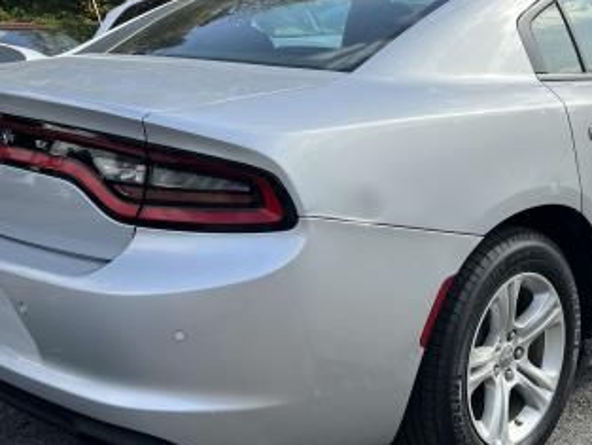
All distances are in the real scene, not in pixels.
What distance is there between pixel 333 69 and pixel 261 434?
0.98 meters

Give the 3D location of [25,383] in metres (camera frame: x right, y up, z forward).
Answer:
(-0.64, -0.38, 2.40)

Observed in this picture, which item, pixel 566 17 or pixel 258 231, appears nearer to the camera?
pixel 258 231

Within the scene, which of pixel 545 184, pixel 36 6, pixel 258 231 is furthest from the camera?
pixel 36 6

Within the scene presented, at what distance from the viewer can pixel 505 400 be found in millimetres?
2727

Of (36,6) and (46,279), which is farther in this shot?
(36,6)

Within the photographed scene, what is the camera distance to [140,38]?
3410 mm

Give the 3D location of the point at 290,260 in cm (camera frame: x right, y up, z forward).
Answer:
(-1, -8, 213)

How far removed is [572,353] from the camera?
2916 millimetres

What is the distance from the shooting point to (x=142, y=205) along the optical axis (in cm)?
225

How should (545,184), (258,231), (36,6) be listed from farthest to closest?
(36,6)
(545,184)
(258,231)

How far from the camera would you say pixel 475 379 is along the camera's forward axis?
260cm

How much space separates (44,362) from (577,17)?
6.40 ft

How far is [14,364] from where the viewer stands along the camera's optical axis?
7.99 ft

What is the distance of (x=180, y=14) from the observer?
357 centimetres

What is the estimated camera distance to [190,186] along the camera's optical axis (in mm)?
2213

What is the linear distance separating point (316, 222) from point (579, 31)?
1.42 metres

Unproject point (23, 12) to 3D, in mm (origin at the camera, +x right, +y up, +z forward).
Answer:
(-6257, 4855, 23061)

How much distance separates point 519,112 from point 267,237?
0.90m

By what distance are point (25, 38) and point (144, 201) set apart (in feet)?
19.7

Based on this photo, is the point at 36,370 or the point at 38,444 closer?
the point at 36,370

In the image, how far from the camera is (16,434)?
126 inches

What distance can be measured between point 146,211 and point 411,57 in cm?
86
